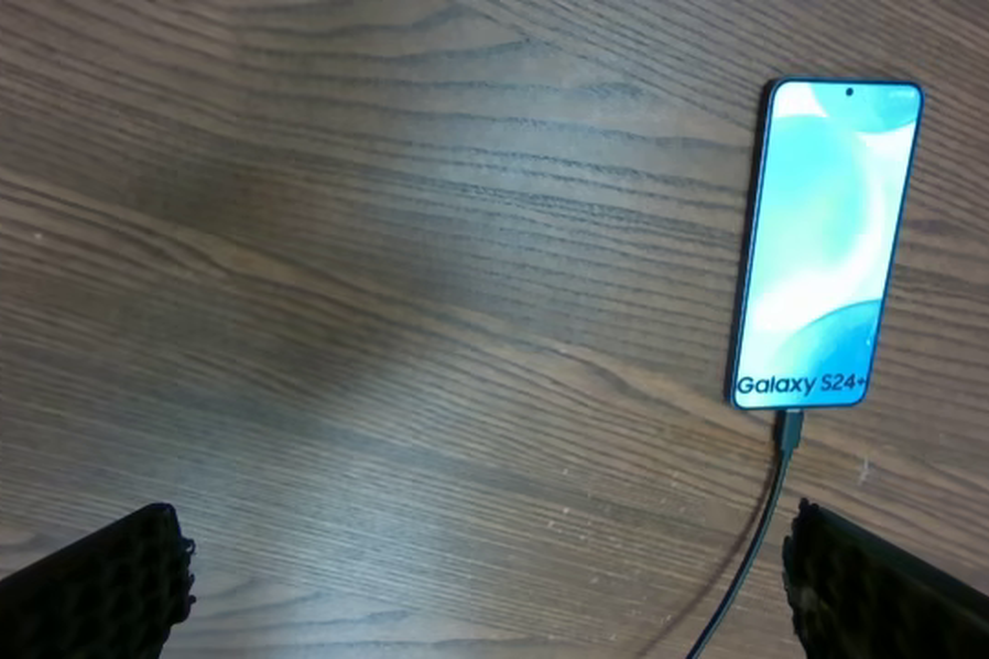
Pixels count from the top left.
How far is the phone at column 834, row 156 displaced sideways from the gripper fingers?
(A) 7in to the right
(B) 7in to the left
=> (A) 7in to the right
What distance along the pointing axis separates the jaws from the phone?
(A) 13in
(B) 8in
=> (B) 8in
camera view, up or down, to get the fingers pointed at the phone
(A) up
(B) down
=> (A) up
